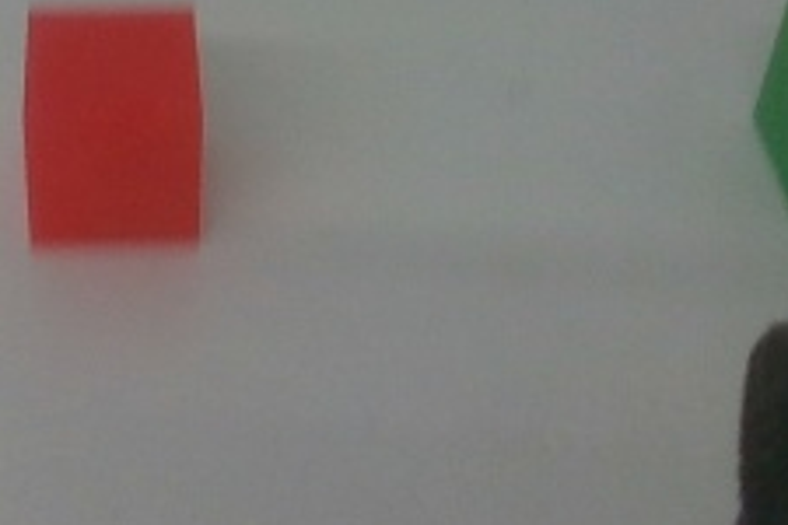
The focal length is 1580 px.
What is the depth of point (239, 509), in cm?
40.3
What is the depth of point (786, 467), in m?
0.110
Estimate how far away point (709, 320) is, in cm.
46.6
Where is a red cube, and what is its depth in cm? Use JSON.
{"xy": [117, 103], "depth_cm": 44.6}
